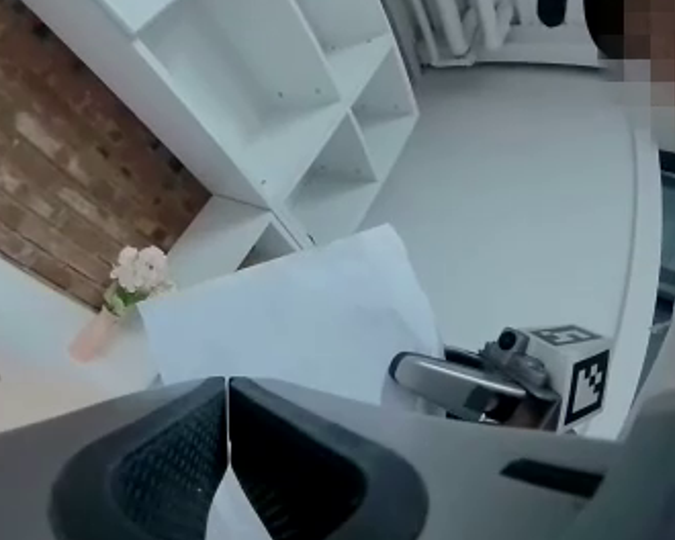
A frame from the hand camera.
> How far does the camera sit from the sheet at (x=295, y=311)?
Measured from the camera, the sheet at (x=295, y=311) is 215 mm away.
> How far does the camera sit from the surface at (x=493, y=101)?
Measured from the camera, the surface at (x=493, y=101) is 1386 mm away.
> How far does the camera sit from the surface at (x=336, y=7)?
Measured from the camera, the surface at (x=336, y=7) is 741 mm away.
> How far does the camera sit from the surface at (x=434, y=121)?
Measured from the camera, the surface at (x=434, y=121) is 1461 mm away.
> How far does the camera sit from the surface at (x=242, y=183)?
Measured from the camera, the surface at (x=242, y=183) is 572 mm away.
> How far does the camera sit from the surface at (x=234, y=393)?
Measured from the camera, the surface at (x=234, y=393) is 102 mm away.
